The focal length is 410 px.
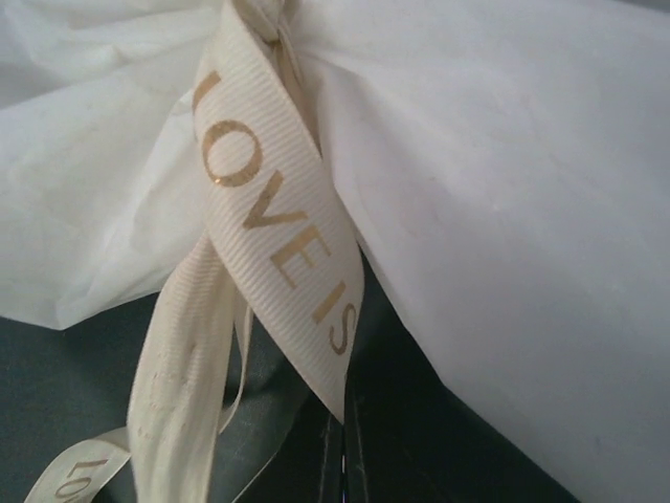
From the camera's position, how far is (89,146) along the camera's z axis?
0.281ft

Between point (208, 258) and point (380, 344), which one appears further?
point (380, 344)

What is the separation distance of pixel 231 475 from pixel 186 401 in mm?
52

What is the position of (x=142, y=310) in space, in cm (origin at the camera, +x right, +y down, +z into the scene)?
(-5.8, 1.8, 12.6)

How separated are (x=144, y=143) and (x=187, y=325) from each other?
0.04 m

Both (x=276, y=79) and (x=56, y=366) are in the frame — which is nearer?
(x=276, y=79)

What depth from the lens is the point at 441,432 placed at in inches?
3.73

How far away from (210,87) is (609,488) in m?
0.11

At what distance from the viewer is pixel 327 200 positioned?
0.07m

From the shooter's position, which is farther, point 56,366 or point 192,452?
point 56,366

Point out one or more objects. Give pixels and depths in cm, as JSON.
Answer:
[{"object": "cream grosgrain ribbon", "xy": [277, 241], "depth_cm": 6.5}]

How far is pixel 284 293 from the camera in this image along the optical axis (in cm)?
6.7

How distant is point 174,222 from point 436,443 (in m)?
0.08

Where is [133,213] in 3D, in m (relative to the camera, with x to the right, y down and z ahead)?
(-0.043, -0.009, 0.088)

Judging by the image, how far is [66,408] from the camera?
0.14m

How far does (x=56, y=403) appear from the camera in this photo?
14.4 cm

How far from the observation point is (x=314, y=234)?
0.07m

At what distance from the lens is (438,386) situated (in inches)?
3.74
